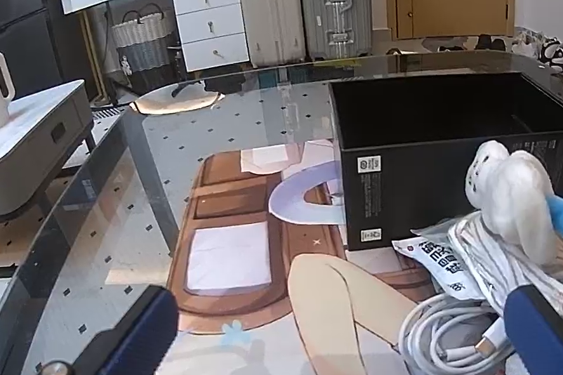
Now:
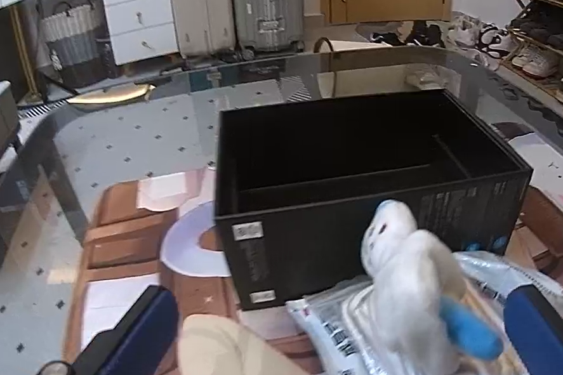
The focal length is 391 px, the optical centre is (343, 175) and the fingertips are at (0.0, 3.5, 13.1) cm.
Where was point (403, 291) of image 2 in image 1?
[516, 175]
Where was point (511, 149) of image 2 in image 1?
out of view
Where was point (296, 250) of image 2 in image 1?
[405, 190]
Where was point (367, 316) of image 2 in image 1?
[473, 234]
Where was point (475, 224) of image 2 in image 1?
[554, 176]
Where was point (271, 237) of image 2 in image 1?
[386, 174]
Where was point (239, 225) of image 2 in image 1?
[362, 158]
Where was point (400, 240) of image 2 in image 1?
[503, 160]
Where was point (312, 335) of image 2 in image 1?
[419, 262]
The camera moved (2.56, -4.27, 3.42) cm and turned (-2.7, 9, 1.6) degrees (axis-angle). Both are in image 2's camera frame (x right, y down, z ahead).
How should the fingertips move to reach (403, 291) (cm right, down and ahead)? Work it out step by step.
Match in image 1: (516, 175)
Lens distortion: large, but it mostly cancels out here
Corrected for the turn = (516, 175) rotated by (2.7, -9, -1.6) degrees = (447, 153)
Parallax in y = 153 - 291 = -138 px
Pixels from centre = 153 - 175 = -22 px
Depth = (focal length * move down - pixels from centre * move ahead) / parallax = (391 * (-4.27) - (-22) * 3.42) / (-138) = (-1669.57 - (-75.24)) / (-138) = -1594.33 / (-138) = 11.6 cm
Right of the camera ≈ 1.8 cm
Down from the camera ≈ 3.6 cm
From the fingertips = (right, down, depth) - fingertips = (1.8, 3.6, 11.6) - (0.0, 3.5, 13.1) = (1.8, 0.1, -1.5) cm
If I closed now, would that point be between the fingertips? yes
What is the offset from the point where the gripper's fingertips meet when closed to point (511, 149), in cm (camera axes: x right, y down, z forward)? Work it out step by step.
Match in image 1: out of view, so can't triangulate
Estimated depth ≈ 22.6 cm
Right of the camera ≈ 10.5 cm
Down from the camera ≈ -1.6 cm
From the fingertips = (right, down, depth) - fingertips = (10.5, -1.6, 22.6) - (0.0, 3.5, 13.1) = (10.5, -5.1, 9.5) cm
If I closed now, would that point be between the fingertips? no
